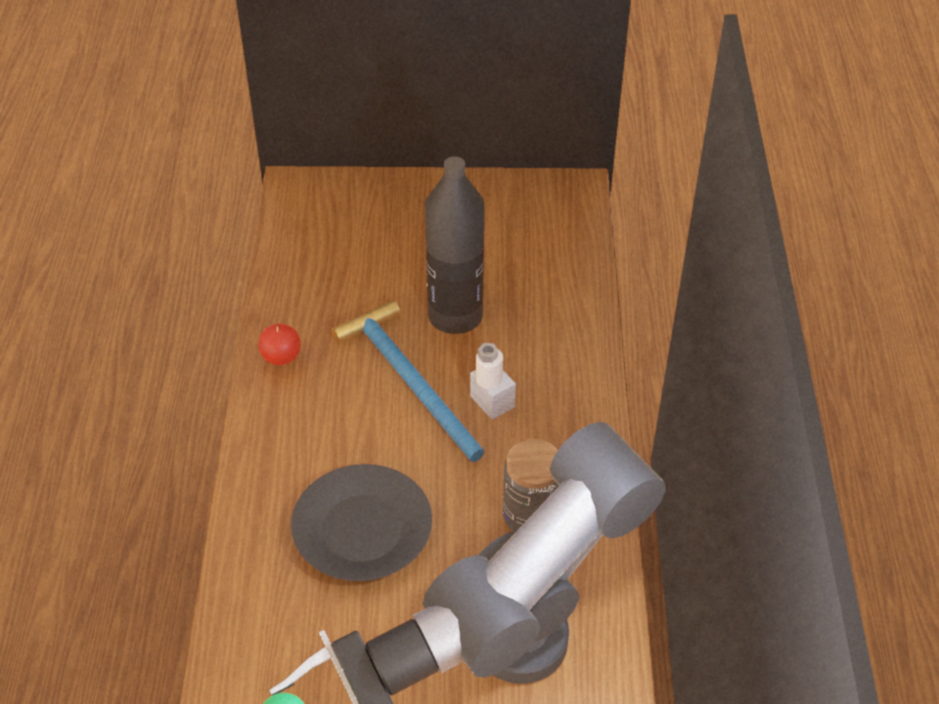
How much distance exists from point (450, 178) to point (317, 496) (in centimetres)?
48.7

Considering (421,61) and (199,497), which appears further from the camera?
(199,497)

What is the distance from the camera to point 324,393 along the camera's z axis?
208.8 centimetres

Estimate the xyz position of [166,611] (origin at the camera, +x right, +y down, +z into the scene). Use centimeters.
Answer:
(-61.9, 53.1, 283.2)

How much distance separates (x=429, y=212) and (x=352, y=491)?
41.6 cm

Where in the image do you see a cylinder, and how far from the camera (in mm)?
(489, 372), 1993 mm

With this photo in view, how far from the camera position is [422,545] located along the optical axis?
188.3cm

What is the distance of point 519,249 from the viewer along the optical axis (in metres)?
2.295

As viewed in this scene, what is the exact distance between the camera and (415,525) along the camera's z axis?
6.283ft

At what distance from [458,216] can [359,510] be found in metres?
0.443

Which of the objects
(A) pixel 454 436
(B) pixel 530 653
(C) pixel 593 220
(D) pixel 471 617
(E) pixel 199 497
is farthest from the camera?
(E) pixel 199 497

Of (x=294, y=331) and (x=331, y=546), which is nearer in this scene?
(x=331, y=546)

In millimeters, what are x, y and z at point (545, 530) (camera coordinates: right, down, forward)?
(88, 206, 1601)

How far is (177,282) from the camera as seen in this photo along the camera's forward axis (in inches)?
136.20

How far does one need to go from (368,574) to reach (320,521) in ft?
0.388

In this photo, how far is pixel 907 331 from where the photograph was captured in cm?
335.3

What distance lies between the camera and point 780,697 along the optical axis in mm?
1779

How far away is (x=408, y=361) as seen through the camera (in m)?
2.101
